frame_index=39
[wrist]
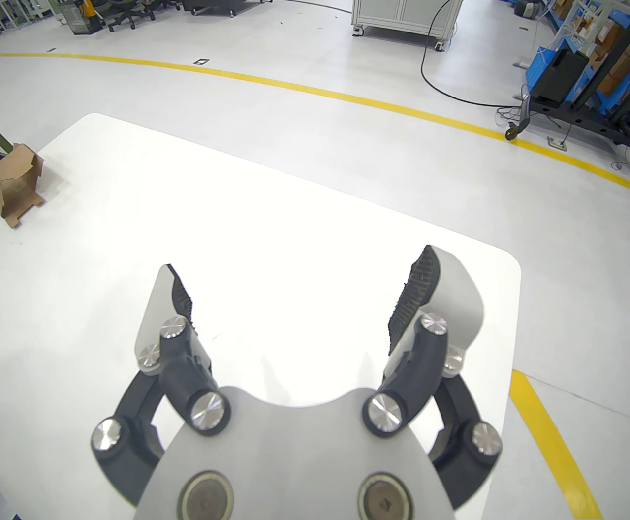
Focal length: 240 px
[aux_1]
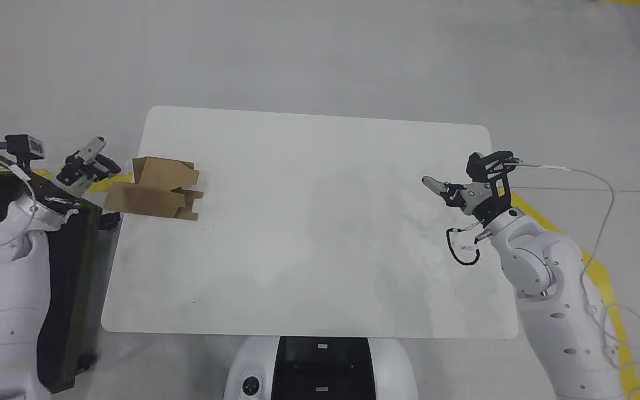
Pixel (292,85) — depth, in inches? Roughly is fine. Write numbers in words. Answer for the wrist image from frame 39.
seventy-three inches

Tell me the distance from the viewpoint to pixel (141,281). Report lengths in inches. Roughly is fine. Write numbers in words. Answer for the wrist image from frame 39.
thirteen inches

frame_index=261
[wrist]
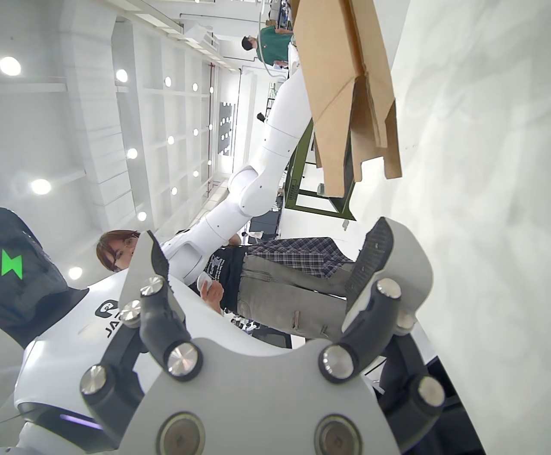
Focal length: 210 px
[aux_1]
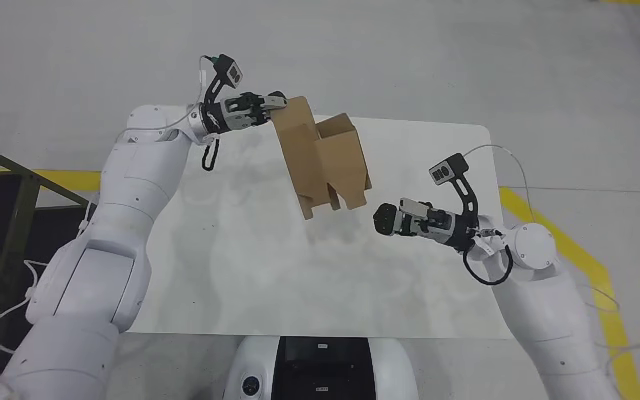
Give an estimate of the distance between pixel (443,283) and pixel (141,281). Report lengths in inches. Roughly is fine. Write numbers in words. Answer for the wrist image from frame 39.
fifteen inches

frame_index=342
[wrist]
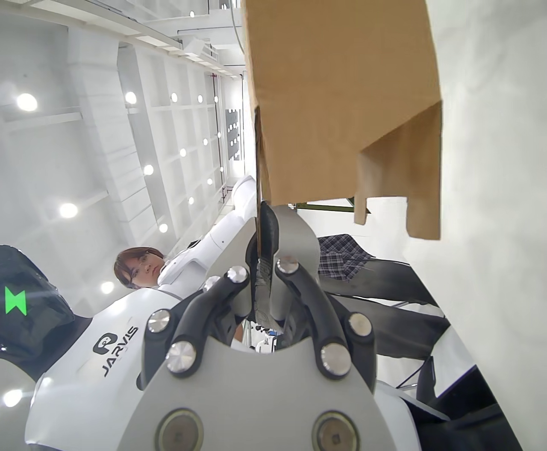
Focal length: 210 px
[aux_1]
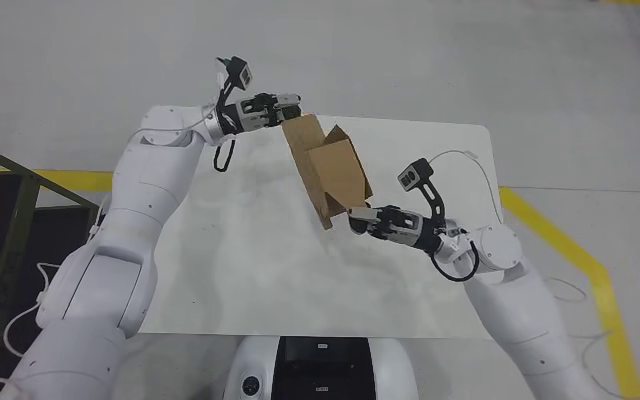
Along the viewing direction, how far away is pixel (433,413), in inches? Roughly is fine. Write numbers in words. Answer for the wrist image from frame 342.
nineteen inches

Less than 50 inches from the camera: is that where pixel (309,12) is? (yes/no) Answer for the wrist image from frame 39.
no

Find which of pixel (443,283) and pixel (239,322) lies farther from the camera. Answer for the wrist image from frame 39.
pixel (239,322)

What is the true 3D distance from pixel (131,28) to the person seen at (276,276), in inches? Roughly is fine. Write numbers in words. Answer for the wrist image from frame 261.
two hundred nineteen inches

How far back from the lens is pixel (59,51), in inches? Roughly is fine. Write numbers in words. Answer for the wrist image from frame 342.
one hundred eighteen inches

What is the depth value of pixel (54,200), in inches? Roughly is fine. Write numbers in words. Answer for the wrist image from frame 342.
one hundred twenty-nine inches

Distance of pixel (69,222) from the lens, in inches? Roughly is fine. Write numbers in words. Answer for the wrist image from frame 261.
one hundred forty-six inches

